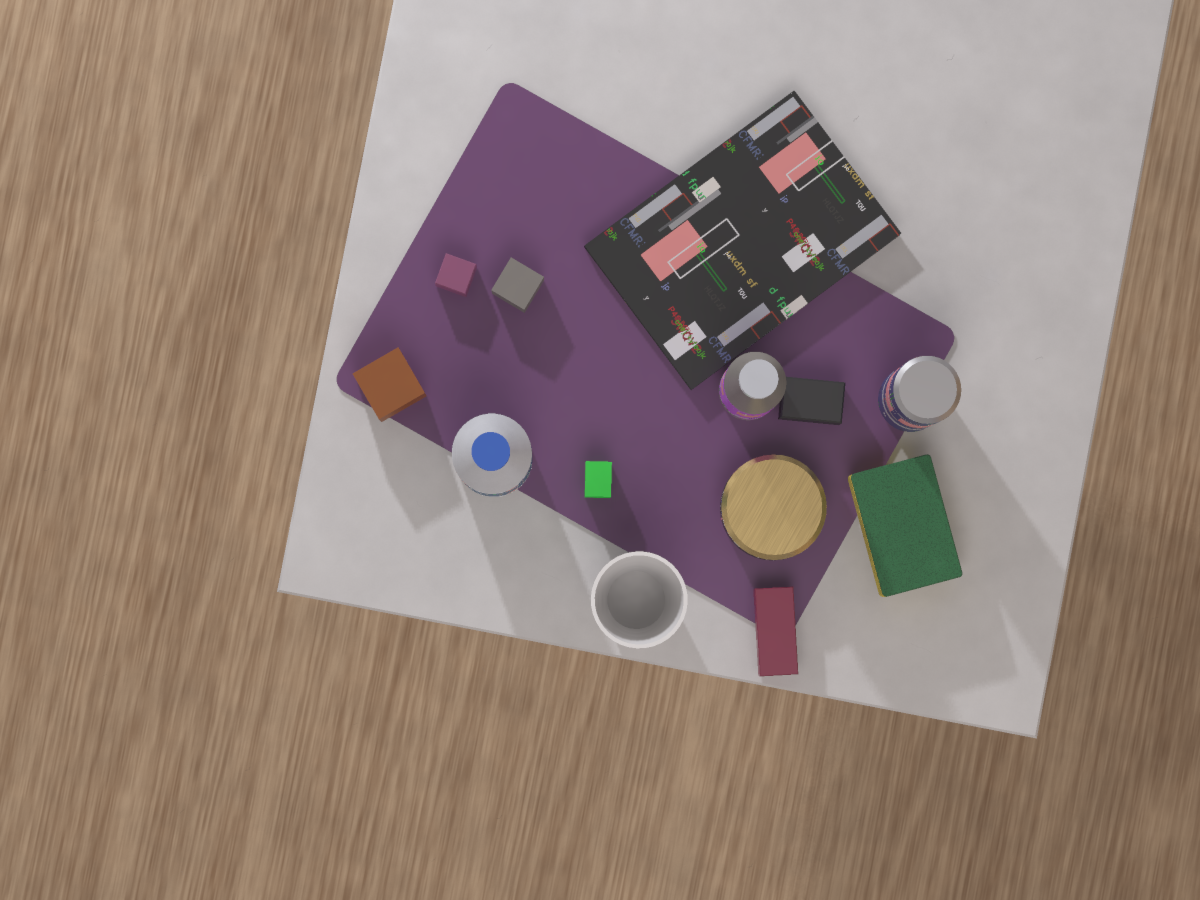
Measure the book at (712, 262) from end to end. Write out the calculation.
Real size ≈ 21.4 cm
Opposite edges: (637, 318), (847, 162)
Size in pixels = sqrt((847 - 637)^2 + (318 - 162)^2) = 262 px
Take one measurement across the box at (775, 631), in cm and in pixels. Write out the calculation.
Real size ≈ 6.9 cm
Opposite edges: (773, 588), (778, 674)
Size in pixels = sqrt((778 - 773)^2 + (674 - 588)^2) = 86 px
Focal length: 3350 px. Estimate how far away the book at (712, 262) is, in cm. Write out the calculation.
Distance = focal length * real size / size in pixels = 3350 * 21.4 / 262 = 273.6 cm
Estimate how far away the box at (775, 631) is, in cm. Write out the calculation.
Distance = focal length * real size / size in pixels = 3350 * 6.9 / 86 = 268.8 cm
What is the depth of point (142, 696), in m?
3.38
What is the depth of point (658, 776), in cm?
337.7
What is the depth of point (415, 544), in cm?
272.6
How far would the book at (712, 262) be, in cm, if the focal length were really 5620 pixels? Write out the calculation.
Distance = focal length * real size / size in pixels = 5620 * 21.4 / 262 = 459.0 cm
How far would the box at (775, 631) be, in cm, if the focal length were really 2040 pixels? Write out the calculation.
Distance = focal length * real size / size in pixels = 2040 * 6.9 / 86 = 163.7 cm
